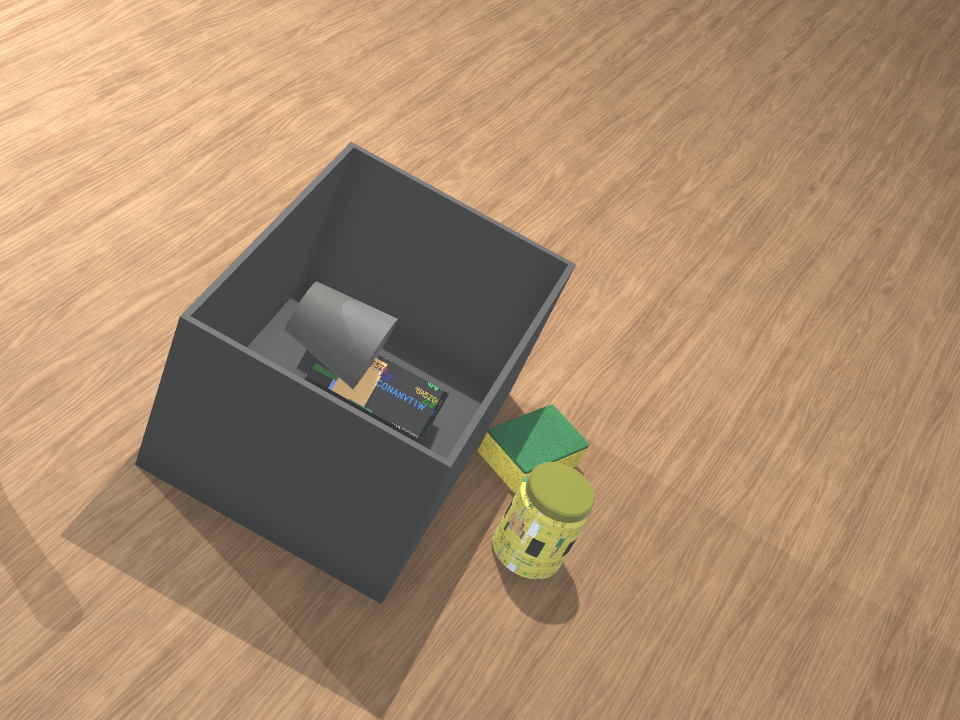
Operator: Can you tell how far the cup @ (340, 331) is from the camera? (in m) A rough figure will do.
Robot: 1.6
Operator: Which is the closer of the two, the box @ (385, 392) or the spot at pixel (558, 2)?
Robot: box @ (385, 392)
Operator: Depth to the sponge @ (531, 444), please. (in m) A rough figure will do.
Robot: 1.8
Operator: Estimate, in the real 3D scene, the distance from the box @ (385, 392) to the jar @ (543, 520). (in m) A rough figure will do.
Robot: 0.2
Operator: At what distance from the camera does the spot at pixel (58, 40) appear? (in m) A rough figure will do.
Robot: 2.1
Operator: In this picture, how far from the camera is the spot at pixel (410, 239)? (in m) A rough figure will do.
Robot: 1.8
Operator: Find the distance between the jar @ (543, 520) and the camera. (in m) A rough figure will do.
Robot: 1.6
